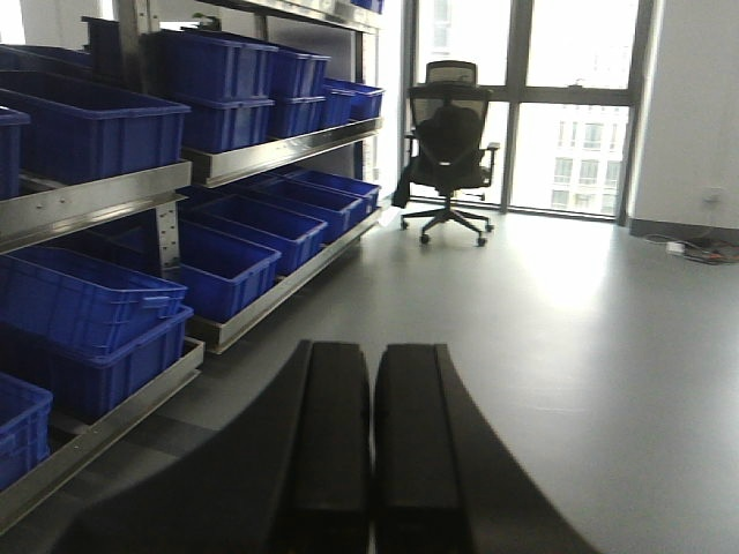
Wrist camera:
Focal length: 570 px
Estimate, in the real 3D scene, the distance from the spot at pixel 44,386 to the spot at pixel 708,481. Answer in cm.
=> The spot at pixel 44,386 and the spot at pixel 708,481 sit about 172.4 cm from each other.
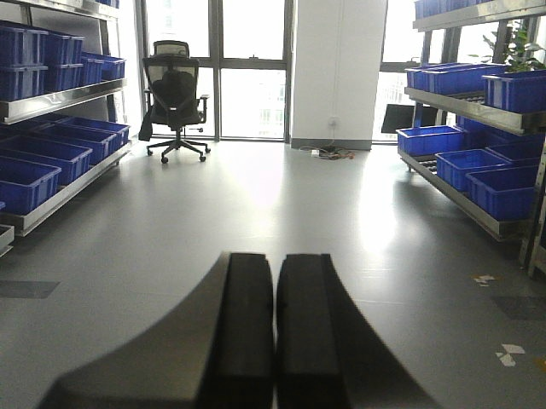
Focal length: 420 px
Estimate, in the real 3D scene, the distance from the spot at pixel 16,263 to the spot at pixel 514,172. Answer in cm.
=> The spot at pixel 16,263 and the spot at pixel 514,172 sit about 268.5 cm from each other.
